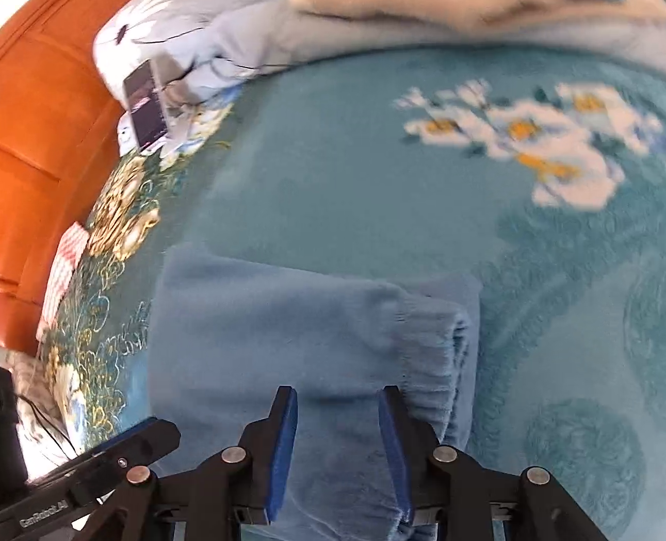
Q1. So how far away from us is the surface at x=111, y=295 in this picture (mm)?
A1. 296 mm

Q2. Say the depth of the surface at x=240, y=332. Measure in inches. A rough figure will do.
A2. 6 in

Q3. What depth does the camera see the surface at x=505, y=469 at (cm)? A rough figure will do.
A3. 10 cm

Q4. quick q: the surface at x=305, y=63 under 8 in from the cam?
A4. Nope

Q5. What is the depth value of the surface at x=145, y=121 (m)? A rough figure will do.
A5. 0.39 m

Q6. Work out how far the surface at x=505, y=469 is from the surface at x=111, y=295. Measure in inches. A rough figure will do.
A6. 15 in

